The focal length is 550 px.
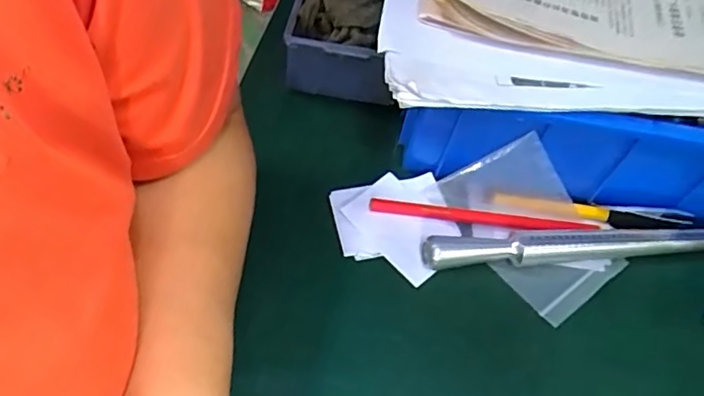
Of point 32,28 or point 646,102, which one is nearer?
point 32,28

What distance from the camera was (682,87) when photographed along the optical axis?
35.1 cm

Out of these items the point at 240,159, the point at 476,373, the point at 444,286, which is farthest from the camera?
the point at 444,286

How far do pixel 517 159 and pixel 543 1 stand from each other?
0.10m

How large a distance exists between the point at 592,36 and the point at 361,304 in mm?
224

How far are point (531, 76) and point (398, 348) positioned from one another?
186 millimetres

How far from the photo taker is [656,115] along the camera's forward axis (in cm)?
34.8

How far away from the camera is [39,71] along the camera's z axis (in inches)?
5.89

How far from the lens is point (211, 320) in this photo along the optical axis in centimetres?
23.4

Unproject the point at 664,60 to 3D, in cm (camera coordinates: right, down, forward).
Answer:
(18.9, -8.3, 36.2)

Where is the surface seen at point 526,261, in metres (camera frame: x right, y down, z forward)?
(0.113, 0.043, 0.372)

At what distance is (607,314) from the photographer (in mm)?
368

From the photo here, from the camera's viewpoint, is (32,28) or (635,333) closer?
(32,28)

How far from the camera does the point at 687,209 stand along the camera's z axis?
402 mm

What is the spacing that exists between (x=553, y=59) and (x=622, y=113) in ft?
0.17

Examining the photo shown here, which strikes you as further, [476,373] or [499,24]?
[499,24]

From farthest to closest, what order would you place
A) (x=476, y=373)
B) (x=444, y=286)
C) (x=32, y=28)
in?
(x=444, y=286), (x=476, y=373), (x=32, y=28)

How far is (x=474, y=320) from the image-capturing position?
35.1 centimetres

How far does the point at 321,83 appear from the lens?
17.66 inches

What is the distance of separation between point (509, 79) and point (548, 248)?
0.11 meters

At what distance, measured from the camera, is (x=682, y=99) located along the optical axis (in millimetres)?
348

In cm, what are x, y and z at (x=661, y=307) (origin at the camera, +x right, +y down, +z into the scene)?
(20.0, 7.3, 37.7)

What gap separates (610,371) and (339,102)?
0.899 feet
